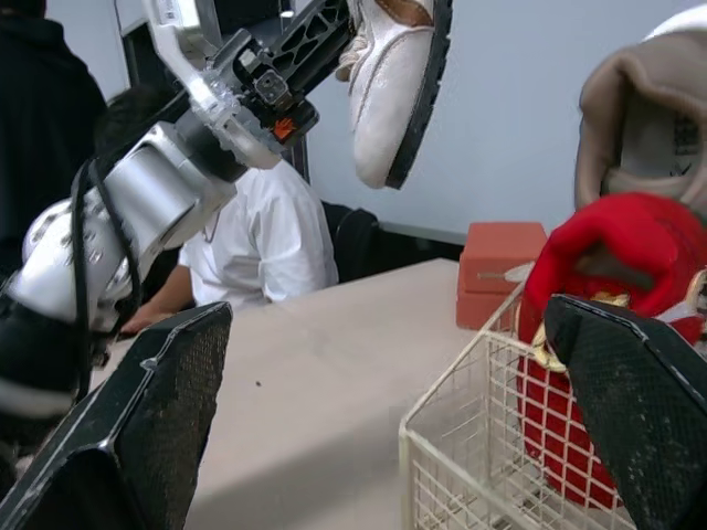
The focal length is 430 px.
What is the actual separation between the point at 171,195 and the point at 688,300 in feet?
0.75

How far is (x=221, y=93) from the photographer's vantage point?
0.20 meters

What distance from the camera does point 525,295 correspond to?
20.9 centimetres

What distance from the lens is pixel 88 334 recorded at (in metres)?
0.21

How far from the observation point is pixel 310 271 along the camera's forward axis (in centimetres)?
83.4

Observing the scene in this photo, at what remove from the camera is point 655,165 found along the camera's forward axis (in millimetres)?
238

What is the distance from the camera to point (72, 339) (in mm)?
209

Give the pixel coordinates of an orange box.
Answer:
(504, 258)

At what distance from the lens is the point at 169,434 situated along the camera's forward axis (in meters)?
0.07

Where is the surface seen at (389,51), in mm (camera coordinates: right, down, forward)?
(15, -89, 175)

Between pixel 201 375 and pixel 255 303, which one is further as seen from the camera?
pixel 255 303

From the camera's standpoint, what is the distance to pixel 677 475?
0.204 ft

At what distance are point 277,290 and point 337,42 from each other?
0.68m

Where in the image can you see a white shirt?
(259,243)

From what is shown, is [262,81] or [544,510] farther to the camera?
[544,510]

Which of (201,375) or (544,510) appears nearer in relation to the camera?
(201,375)

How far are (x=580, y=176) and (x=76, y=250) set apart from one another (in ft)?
0.86

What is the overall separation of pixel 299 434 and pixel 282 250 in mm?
509

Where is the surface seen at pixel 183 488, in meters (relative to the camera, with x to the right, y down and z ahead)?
(-0.028, 0.037, 0.072)
